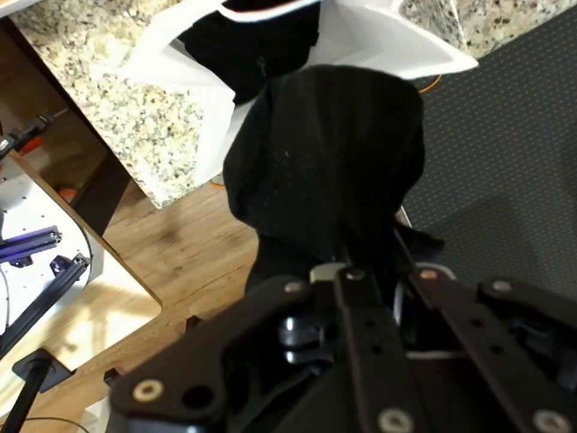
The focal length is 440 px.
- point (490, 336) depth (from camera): 3.7 inches
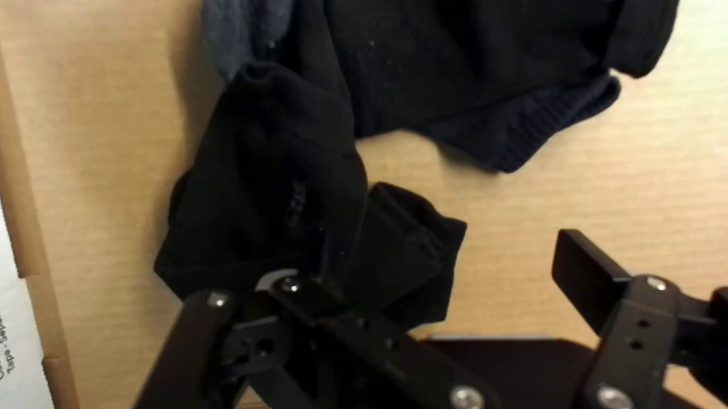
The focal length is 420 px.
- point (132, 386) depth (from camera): 8.6 inches
